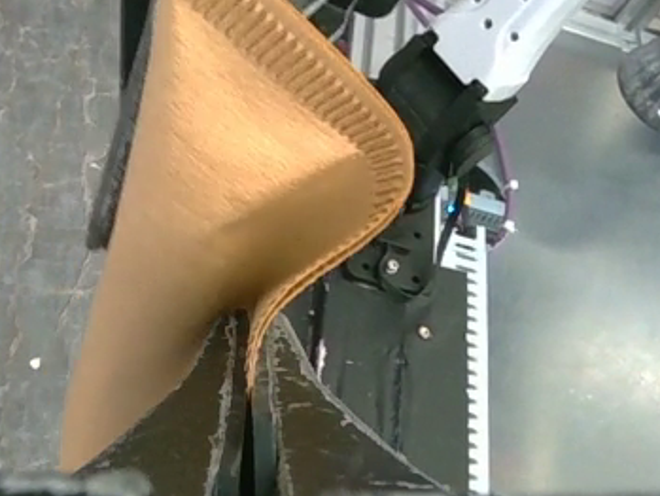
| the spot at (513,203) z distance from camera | 70.6 centimeters. |
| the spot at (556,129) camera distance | 77.0 centimeters. |
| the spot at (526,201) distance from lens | 71.3 centimeters. |
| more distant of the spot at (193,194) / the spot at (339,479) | The spot at (193,194). |
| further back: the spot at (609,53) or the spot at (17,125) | The spot at (609,53). |
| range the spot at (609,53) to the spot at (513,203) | 25.4 centimeters. |
